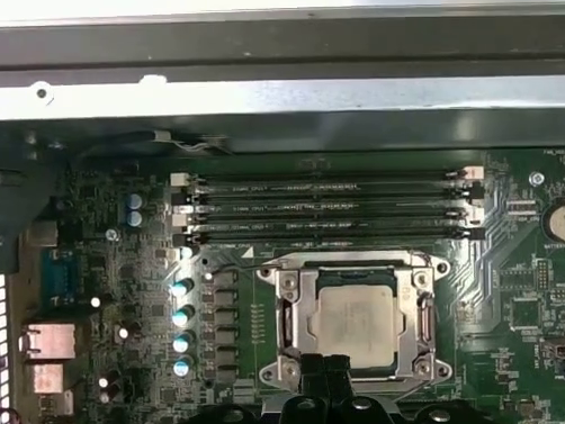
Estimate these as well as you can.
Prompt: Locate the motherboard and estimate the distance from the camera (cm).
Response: (505, 304), 24 cm

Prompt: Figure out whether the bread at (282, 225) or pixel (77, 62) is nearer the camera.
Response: not found

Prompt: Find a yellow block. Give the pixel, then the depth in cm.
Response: no yellow block in view

